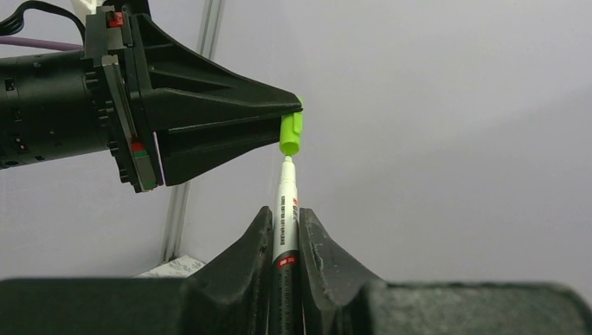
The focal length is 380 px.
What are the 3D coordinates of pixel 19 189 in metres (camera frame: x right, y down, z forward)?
(-0.437, 0.034, 0.577)

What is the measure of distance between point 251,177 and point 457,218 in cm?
43.6

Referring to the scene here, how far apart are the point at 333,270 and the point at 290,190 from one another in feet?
0.223

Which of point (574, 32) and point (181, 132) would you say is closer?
point (181, 132)

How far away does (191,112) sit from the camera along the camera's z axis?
0.601ft

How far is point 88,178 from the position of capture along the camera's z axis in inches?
26.97

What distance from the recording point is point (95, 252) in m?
0.751

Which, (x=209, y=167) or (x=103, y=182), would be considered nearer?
(x=209, y=167)

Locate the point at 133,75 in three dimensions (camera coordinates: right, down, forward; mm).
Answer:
(-79, -45, 180)

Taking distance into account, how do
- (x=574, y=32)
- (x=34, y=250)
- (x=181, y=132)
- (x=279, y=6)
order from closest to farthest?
(x=181, y=132) → (x=574, y=32) → (x=34, y=250) → (x=279, y=6)

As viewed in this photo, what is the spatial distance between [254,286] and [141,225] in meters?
0.855

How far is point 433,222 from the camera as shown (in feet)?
2.295

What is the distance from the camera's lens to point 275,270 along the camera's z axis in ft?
0.366

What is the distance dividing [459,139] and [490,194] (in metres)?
0.109

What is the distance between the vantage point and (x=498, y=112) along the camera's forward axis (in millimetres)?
638

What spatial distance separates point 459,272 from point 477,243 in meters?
0.064

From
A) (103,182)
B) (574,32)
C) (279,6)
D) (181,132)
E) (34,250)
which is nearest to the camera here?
(181,132)

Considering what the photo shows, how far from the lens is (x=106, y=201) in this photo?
0.736m

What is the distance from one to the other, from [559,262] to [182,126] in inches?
26.93

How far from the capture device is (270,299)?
103 millimetres

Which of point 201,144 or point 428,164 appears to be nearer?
point 201,144

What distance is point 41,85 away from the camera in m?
0.182

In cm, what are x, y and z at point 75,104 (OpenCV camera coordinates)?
(-11.1, -3.2, 18.6)
